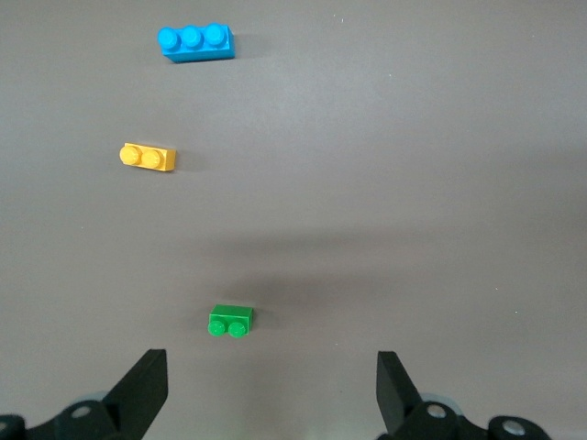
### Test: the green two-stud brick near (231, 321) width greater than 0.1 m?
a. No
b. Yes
a.

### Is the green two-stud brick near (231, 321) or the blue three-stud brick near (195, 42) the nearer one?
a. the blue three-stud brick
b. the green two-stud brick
a.

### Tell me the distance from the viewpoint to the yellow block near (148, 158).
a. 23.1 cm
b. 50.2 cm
b.

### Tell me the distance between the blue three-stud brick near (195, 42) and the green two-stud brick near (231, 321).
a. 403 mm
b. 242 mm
a.

